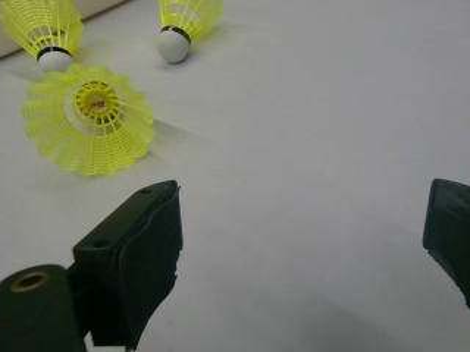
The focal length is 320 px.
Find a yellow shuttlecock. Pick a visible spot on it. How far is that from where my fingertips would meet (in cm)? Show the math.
Where the fingertips would meet: at (300, 194), depth: about 11.2 cm
Yellow shuttlecock: at (87, 112), depth: about 20.4 cm
Forward = object depth - fingertip depth = 20.4 - 11.2 = 9.2 cm
Right of the fingertips: about -13.0 cm
Down from the fingertips: about -4.8 cm
Straight-line distance = sqrt(forward^2 + right^2 + down^2) = sqrt(9.2^2 + (-13.0)^2 + (-4.8)^2) = 16.6 cm
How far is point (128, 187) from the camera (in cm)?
18.7
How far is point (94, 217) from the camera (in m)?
0.174
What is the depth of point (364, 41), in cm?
27.8
